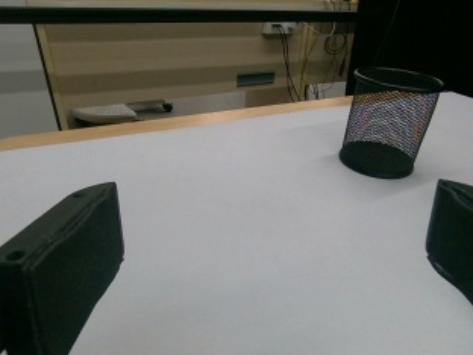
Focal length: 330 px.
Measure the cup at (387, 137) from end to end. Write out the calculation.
Real span ≈ 12.2 cm
Endpoints: (380, 178), (401, 71)
Span in the image = √((401 - 380)² + (178 - 71)²) = 109 px
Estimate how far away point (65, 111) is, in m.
1.307
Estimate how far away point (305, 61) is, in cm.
168.7
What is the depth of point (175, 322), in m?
0.191
